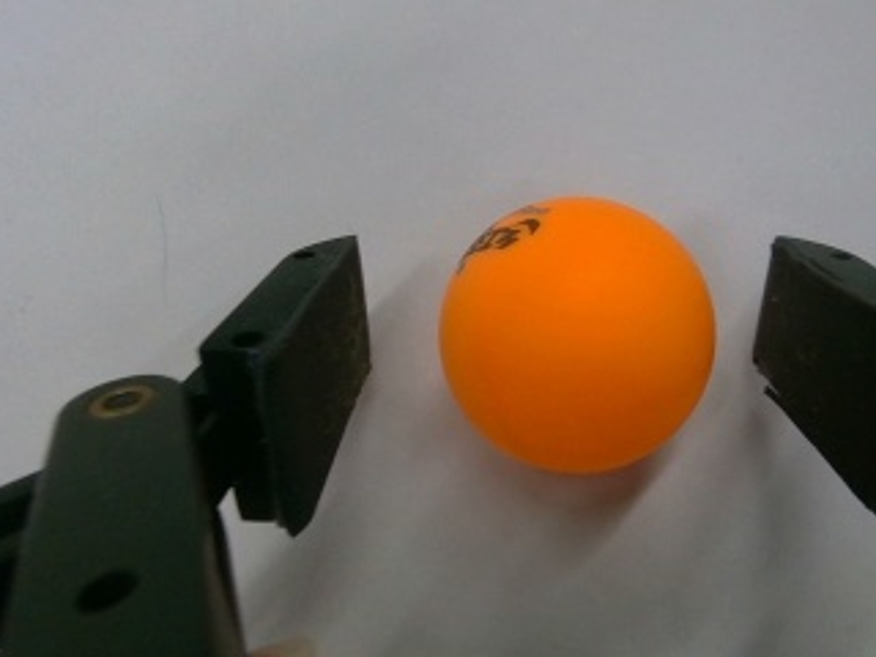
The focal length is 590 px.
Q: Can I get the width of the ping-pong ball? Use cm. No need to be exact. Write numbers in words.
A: four centimetres
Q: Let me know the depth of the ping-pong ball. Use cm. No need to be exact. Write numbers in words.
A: seven centimetres
